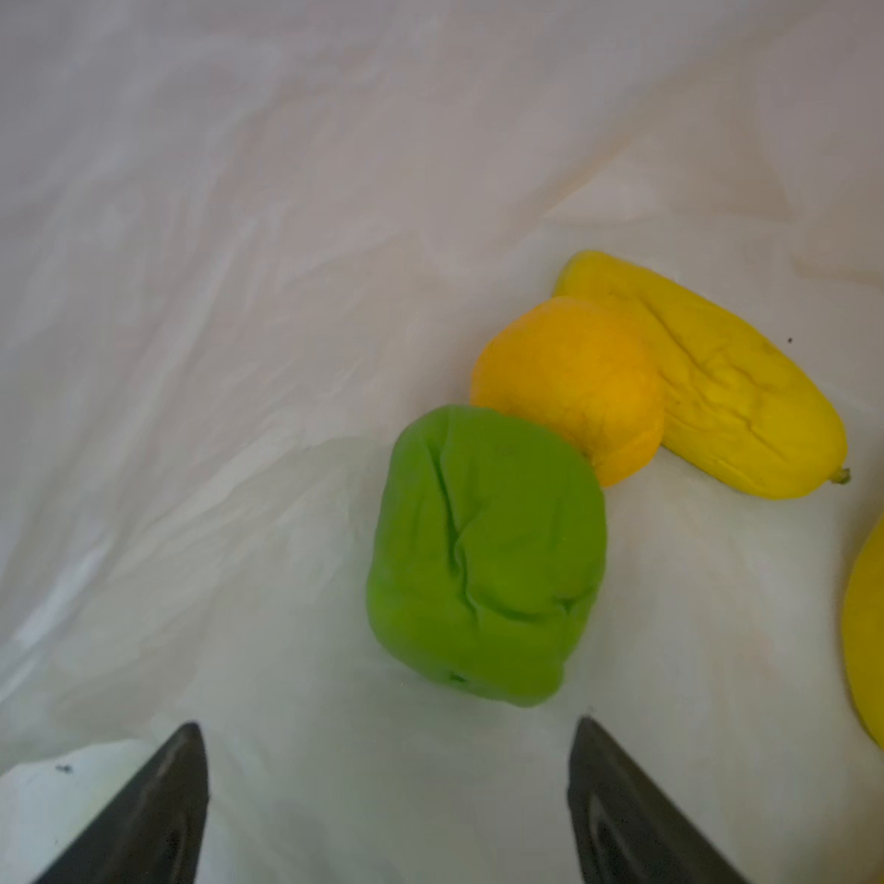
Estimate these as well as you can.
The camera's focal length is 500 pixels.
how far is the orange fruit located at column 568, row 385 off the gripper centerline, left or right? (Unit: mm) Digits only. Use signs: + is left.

-60

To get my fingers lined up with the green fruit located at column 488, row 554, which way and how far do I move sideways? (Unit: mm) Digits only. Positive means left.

-27

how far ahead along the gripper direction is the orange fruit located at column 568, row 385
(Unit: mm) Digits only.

91

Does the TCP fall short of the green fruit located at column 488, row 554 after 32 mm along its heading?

Yes

